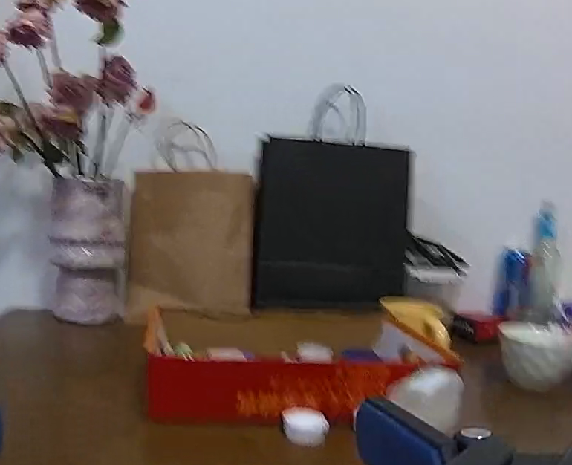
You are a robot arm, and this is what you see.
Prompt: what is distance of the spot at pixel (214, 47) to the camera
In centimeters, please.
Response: 97 centimeters

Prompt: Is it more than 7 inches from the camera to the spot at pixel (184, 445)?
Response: Yes

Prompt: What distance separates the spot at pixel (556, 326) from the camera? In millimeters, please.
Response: 884 millimeters

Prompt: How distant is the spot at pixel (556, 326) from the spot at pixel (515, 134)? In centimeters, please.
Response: 40 centimeters

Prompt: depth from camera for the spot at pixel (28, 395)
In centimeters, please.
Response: 52 centimeters

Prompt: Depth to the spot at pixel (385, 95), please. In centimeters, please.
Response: 102 centimeters

